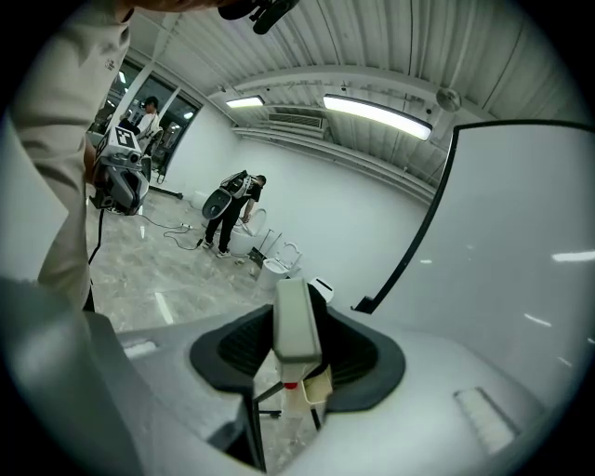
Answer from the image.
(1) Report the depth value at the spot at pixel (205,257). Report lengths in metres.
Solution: 1.924 metres from the camera.
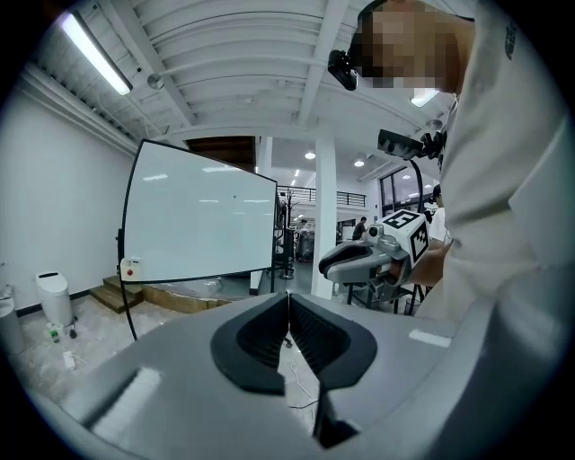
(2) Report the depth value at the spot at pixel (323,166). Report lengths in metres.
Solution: 1.691 metres from the camera.
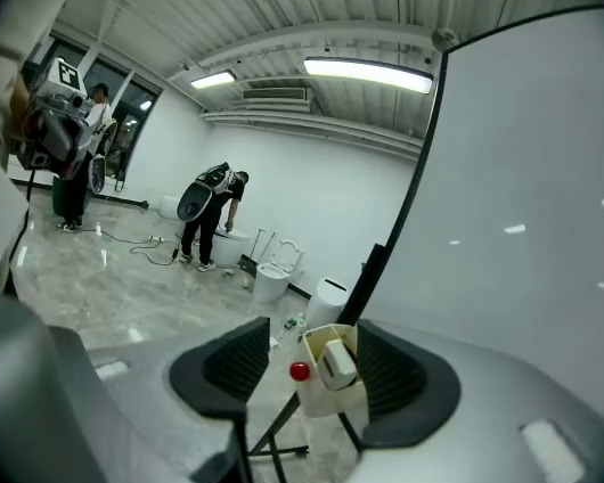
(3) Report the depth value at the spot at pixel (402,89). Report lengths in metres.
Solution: 1.088 metres from the camera.
